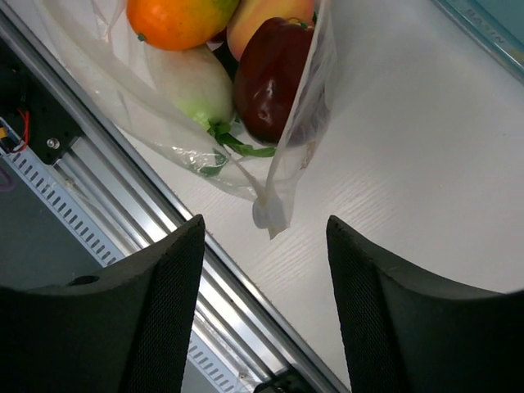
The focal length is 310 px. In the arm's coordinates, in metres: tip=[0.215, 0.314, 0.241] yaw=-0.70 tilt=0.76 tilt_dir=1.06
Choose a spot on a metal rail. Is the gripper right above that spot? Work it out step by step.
Metal rail: pixel (106, 205)
Spot straight below the gripper: (272, 214)
Offset right in the image ≈ -0.257 m
Offset up in the image ≈ -0.040 m (measured parallel to the ground, though from here the point appears above the landing spot)
Image right, in the arm's axes = (cos(yaw), sin(yaw)) = (cos(-0.70), sin(-0.70)) = (0.765, -0.644)
Image up, in the arm's axes = (-sin(yaw), cos(yaw)) = (0.644, 0.765)
Move = offset right × image right + offset up × image up = -0.257 × (0.765, -0.644) + (-0.040) × (0.644, 0.765) = (-0.222, 0.135) m
New position = tip + move = (0.215, 0.314) + (-0.222, 0.135) = (-0.007, 0.449) m
Length of the move = √((-0.222)² + 0.135²) = 0.260 m
Lined up (within 0.02 m)? 0.260 ≥ 0.02, so no
